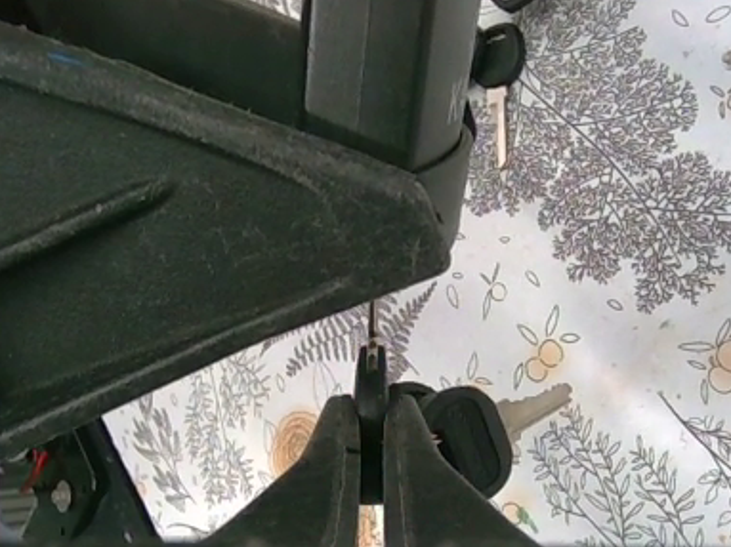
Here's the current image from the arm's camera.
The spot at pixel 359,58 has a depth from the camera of four inches.
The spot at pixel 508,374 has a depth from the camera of eleven inches.
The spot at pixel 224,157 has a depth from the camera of four inches.
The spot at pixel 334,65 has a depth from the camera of four inches.
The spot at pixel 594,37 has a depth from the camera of ten inches.
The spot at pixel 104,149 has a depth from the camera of four inches.
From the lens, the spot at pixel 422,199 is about four inches away.
